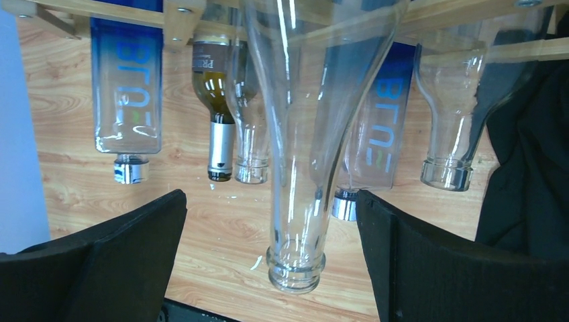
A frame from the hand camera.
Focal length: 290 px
> The blue-tinted bottle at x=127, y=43 is where the rack at x=423, y=21 needs to go. Does it have to move closer to the camera or farther from the camera?
farther
> Based on the image, should the gripper go right or left to steer clear of the blue-tinted bottle?
right
> Is the blue-tinted bottle to the right of the rack at x=423, y=21 or to the left of it, in the image?
left
